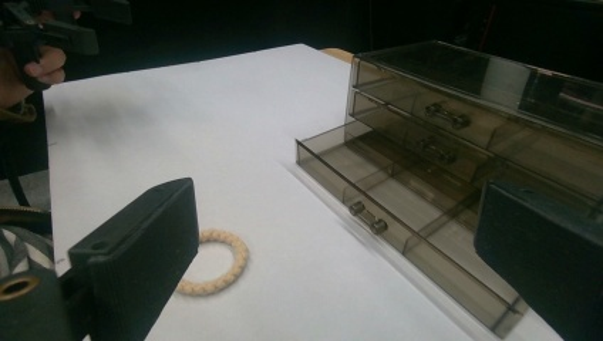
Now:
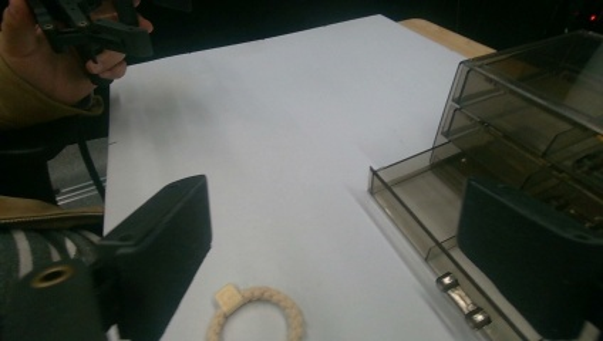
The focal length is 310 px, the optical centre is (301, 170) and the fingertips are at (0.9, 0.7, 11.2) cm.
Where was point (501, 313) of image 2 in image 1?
[397, 219]
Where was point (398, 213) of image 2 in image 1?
[320, 173]
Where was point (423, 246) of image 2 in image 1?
[339, 192]
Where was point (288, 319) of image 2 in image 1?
[233, 250]
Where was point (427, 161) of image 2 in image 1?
[342, 137]
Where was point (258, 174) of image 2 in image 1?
[200, 158]
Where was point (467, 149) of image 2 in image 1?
[375, 127]
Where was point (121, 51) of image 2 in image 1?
[65, 52]
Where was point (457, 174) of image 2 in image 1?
[366, 147]
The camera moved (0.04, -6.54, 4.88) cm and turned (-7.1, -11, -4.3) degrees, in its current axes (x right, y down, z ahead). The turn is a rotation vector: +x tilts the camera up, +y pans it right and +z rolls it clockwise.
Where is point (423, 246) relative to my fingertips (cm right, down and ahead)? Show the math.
Same point in image 1: (339, 192)
Lens distortion: small
Without the rotation = (339, 192) rotated by (7.1, 11, 4.3) degrees = (401, 159)
Disparity in y = 159 - 246 = -87 px
Pixels from centre = 159 - 170 = -11 px
Depth = (focal length * move down - pixels from centre * move ahead) / disparity = (310 * (-6.54) - (-11) * 4.88) / (-87) = (-2027.4 - (-53.68)) / (-87) = -1973.72 / (-87) = 22.7 cm
Right of the camera = (x - centre x) * depth / focal length = (423 - 301) * 22.7 / 310 = 8.9 cm
Down from the camera = (y - centre y) * depth / focal length = (246 - 170) * 22.7 / 310 = 5.6 cm
From the fingertips = (right, down, depth) - fingertips = (8.9, 5.6, 22.7) - (0.9, 0.7, 11.2) = (8.0, 4.9, 11.5) cm
Between the fingers? no
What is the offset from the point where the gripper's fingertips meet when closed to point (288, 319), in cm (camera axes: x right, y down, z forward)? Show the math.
Same point in image 1: (233, 250)
Lens distortion: small
Without the rotation = (233, 250) rotated by (7.1, 11, 4.3) degrees = (290, 206)
Disparity in y = 206 - 319 = -113 px
Pixels from centre = 206 - 170 = 36 px
Depth = (focal length * move down - pixels from centre * move ahead) / disparity = (310 * (-6.54) - 36 * 4.88) / (-113) = (-2027.4 - 175.68) / (-113) = -2203.08 / (-113) = 19.5 cm
Right of the camera = (x - centre x) * depth / focal length = (288 - 301) * 19.5 / 310 = -0.8 cm
Down from the camera = (y - centre y) * depth / focal length = (319 - 170) * 19.5 / 310 = 9.4 cm
From the fingertips = (right, down, depth) - fingertips = (-0.8, 9.4, 19.5) - (0.9, 0.7, 11.2) = (-1.7, 8.7, 8.3) cm
Between the fingers? no
